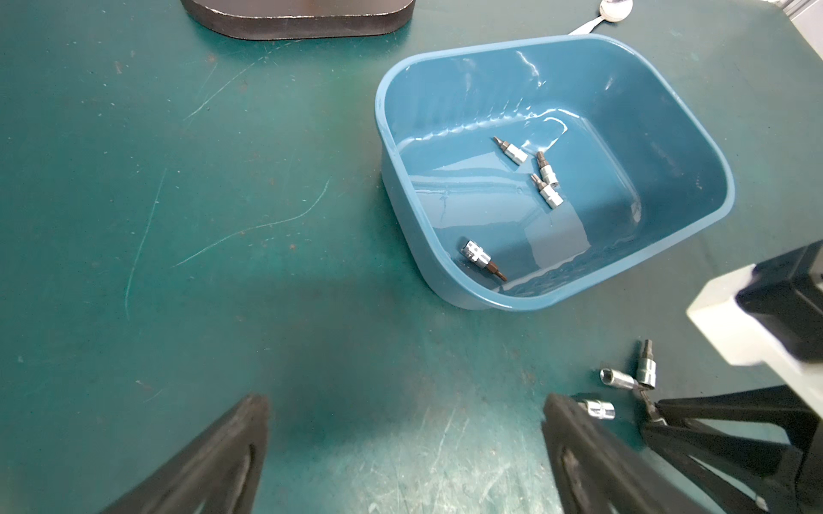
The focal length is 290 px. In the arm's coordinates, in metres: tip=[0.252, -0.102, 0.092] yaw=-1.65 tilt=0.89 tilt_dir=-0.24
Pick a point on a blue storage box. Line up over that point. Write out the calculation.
Blue storage box: pixel (567, 95)
Going straight down, the gripper lands at: (380, 399)
Error right in the image ≈ 0.163 m
Error up in the image ≈ 0.240 m
Image right, in the arm's axes = (cos(yaw), sin(yaw)) = (cos(-1.65), sin(-1.65)) = (-0.079, -0.997)
Image up, in the arm's axes = (-sin(yaw), cos(yaw)) = (0.997, -0.079)
Move = error right × image right + error up × image up = 0.163 × (-0.079, -0.997) + 0.240 × (0.997, -0.079) = (0.226, -0.181) m
New position = tip + move = (0.252, -0.102) + (0.226, -0.181) = (0.478, -0.283) m
Distance to move = √(0.226² + (-0.181)²) = 0.290 m
Lined up already (within 0.02 m)? 0.290 ≥ 0.02, so no
